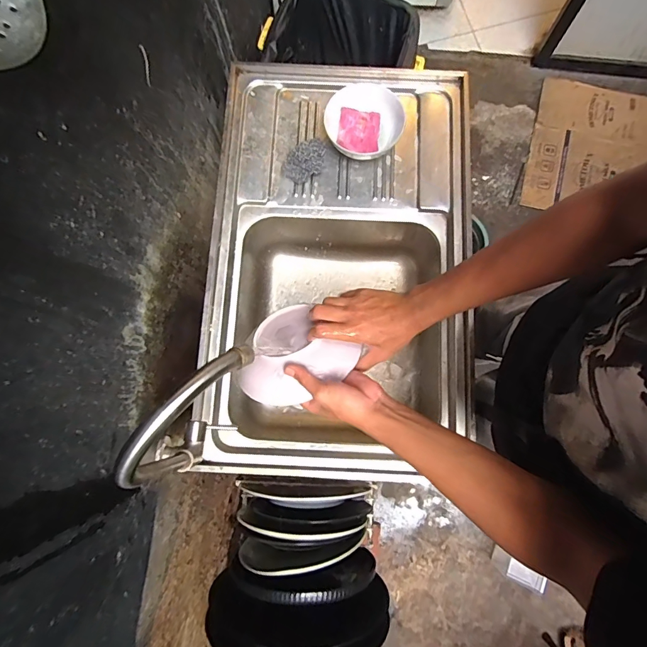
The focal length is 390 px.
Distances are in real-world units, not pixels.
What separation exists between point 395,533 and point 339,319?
1.086m

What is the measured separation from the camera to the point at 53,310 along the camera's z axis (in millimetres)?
413

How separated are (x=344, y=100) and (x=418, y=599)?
1.469 m

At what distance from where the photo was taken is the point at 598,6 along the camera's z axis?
1379mm

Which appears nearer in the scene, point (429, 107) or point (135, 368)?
point (135, 368)

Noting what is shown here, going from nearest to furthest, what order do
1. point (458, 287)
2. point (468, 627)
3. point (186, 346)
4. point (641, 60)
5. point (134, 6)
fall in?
point (458, 287), point (134, 6), point (186, 346), point (468, 627), point (641, 60)

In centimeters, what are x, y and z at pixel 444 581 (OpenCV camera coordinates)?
(40.3, 85.8, 131.8)

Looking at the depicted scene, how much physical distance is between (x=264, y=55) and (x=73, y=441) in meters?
0.998

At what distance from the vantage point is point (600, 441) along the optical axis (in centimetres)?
32.3

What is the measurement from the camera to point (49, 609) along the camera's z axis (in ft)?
1.473

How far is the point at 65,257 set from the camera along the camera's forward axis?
0.424 meters

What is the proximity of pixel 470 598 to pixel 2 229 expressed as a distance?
5.152ft

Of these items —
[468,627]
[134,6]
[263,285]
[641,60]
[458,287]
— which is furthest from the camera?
[641,60]

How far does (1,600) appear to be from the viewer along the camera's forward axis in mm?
376

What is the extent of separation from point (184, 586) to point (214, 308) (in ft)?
2.015

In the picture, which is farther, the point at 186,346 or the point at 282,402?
the point at 186,346

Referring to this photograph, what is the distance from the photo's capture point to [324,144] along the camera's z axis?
756 mm

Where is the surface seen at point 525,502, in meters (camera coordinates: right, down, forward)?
(0.199, 0.176, 0.386)

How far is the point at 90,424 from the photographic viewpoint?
489 millimetres

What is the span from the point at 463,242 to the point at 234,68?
56.3cm

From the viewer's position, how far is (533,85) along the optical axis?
5.160 ft

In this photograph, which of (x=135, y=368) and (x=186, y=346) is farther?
(x=186, y=346)

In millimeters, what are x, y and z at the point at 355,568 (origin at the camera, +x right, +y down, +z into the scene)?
(49, 371, 603)
